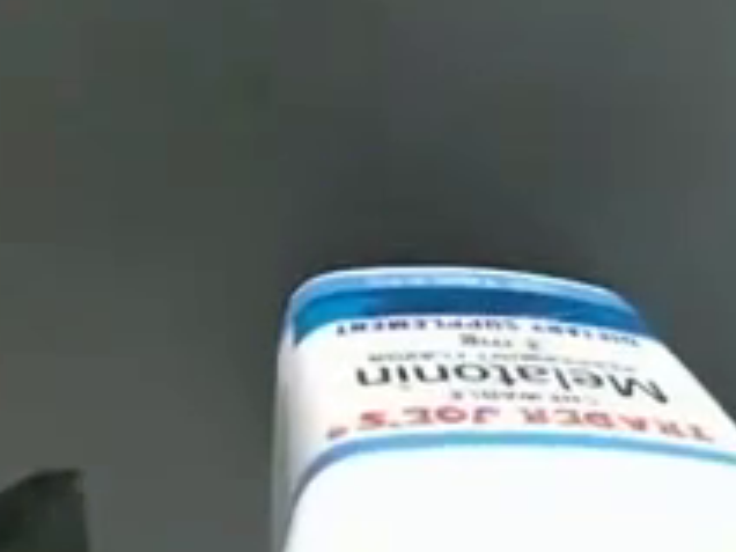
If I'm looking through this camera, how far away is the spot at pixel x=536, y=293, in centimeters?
Estimated at 14.3 cm.
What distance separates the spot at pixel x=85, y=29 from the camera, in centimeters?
14.2 cm from the camera.
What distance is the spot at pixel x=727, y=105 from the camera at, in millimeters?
About 153 mm.
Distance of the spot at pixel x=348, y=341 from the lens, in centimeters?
Somewhere near 12.5 cm.
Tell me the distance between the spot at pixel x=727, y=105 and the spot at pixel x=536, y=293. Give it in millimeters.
About 38 mm, straight-line.
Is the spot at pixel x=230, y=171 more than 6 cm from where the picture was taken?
Yes
